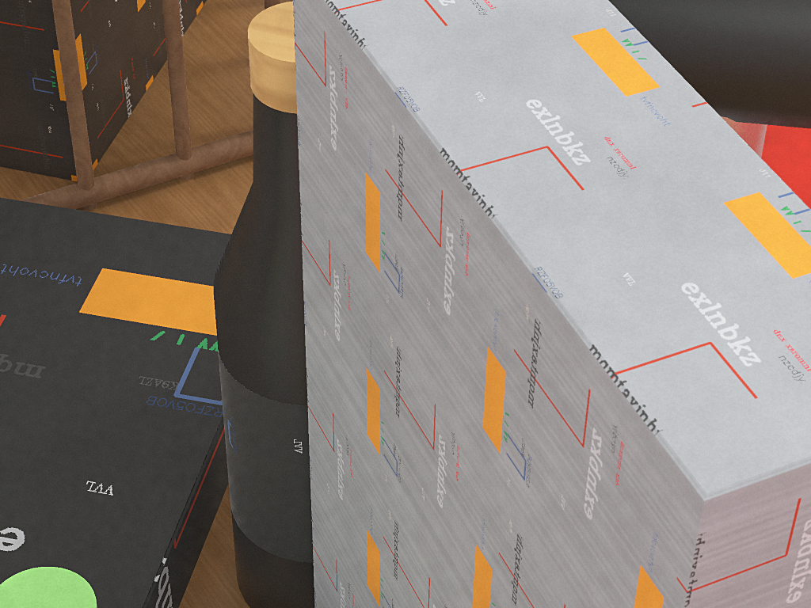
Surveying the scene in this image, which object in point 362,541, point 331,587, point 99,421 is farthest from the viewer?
point 99,421

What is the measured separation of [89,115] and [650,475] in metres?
0.523

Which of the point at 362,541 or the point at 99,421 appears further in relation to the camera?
the point at 99,421

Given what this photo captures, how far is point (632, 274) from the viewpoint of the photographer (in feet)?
1.137

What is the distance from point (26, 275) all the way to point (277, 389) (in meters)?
0.203

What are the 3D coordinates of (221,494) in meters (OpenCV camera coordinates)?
(-0.069, 0.071, 0.671)

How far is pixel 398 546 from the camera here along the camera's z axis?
0.486 metres

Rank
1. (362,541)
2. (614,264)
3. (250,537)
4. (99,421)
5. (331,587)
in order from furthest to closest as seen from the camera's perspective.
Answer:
1. (99,421)
2. (250,537)
3. (331,587)
4. (362,541)
5. (614,264)

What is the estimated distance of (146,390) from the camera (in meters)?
0.667

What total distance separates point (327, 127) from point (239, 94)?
16.86 inches

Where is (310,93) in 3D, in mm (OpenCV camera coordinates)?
(-23, -52, 446)

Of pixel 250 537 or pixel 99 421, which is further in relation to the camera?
pixel 99 421

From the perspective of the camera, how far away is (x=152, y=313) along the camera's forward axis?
0.698 meters

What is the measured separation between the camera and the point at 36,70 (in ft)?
2.536

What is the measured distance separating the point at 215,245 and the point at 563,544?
38.0cm

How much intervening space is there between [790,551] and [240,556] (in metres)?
0.325

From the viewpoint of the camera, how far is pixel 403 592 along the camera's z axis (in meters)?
0.494

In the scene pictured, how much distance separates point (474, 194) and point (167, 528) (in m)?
0.289

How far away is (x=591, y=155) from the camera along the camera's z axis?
374 mm

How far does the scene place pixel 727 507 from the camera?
1.015 ft

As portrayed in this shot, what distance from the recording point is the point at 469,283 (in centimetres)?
38.1

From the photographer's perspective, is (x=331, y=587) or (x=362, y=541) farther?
(x=331, y=587)

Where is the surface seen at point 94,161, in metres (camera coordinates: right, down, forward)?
(-0.141, -0.065, 0.816)
